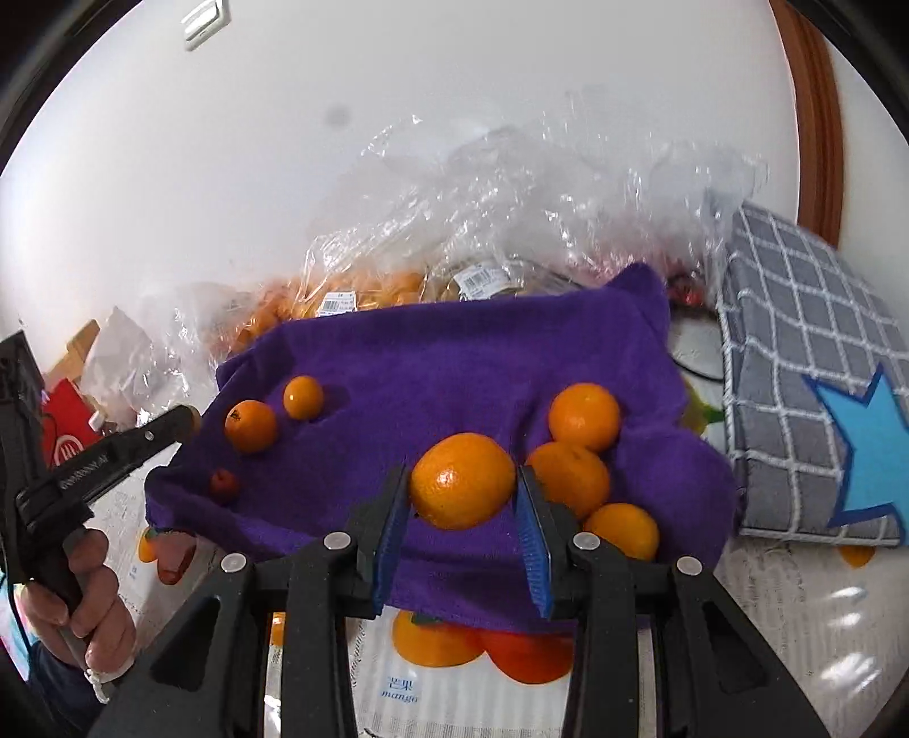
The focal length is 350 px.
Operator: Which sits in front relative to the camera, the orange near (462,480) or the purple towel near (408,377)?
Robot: the orange
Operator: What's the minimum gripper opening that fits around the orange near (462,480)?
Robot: 3.3 cm
